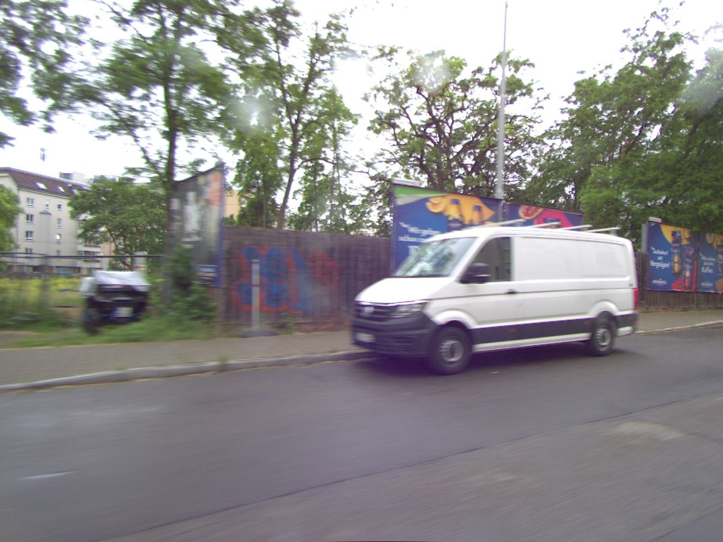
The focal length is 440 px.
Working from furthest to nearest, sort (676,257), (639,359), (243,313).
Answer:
1. (676,257)
2. (243,313)
3. (639,359)

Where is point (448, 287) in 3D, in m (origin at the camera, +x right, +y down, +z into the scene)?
(1.33, 0.25, 6.67)

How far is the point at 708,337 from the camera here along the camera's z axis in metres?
10.2

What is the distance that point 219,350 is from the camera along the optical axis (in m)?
7.88

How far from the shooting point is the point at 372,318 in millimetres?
7302

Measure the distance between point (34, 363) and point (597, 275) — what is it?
9.62 metres

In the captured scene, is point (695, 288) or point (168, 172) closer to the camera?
point (168, 172)

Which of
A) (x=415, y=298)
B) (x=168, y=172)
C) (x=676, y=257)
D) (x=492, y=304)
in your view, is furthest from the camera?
(x=676, y=257)

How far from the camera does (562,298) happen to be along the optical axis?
7737 mm

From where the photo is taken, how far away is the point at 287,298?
1038 cm

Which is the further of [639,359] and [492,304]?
[639,359]

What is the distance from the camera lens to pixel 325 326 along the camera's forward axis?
10.5m

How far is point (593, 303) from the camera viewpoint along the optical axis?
8.14 m

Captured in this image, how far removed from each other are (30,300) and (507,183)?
3550 centimetres

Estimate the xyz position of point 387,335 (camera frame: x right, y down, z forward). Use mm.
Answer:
(391, 917, 6536)

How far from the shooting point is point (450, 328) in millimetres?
6663

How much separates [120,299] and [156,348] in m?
3.13

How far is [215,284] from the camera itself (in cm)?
970

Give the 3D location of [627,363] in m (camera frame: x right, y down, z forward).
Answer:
(4.54, 1.51, 7.33)

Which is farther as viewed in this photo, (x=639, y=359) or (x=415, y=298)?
(x=639, y=359)

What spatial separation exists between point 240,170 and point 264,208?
2.98 meters

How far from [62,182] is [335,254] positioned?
90805 millimetres

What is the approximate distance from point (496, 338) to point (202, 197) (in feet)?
23.8
